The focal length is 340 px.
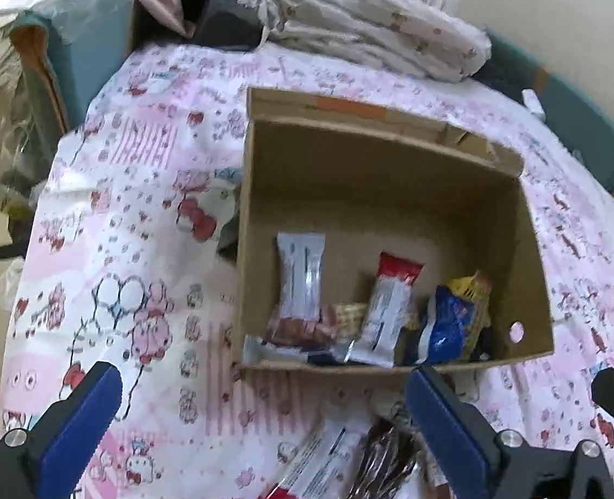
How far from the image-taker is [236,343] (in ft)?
0.597

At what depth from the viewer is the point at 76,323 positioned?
0.248 m

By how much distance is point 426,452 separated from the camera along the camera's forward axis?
0.241 meters

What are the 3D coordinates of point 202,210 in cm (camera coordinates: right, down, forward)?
(-11.7, -4.5, 36.2)

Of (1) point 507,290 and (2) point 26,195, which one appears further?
(2) point 26,195

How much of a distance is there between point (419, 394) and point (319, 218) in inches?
10.04

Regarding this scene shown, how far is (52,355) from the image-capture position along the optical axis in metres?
0.227

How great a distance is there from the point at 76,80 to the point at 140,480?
1.685 ft

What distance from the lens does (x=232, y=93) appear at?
559mm

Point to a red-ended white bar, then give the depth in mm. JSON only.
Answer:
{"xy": [309, 471], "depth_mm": 214}

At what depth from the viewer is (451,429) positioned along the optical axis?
7.6 centimetres

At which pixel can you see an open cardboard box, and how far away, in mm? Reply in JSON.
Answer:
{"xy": [527, 259], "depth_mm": 287}

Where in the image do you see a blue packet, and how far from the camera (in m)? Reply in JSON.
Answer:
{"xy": [448, 324], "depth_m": 0.278}

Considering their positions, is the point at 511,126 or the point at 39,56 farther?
the point at 511,126

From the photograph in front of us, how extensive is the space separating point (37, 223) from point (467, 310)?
492mm

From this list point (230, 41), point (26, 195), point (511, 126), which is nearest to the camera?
point (26, 195)

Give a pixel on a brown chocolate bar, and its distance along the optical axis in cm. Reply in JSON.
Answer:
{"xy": [382, 471], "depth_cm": 22.2}

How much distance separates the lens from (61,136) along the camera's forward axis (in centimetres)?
38.2

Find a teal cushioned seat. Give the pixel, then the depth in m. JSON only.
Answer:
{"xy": [70, 47], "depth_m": 0.312}

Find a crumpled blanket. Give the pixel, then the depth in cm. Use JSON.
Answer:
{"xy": [369, 35], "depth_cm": 84.0}

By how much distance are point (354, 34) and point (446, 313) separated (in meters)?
0.886

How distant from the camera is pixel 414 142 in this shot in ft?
0.902

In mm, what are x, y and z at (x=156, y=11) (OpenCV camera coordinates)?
(-354, -622, 634)
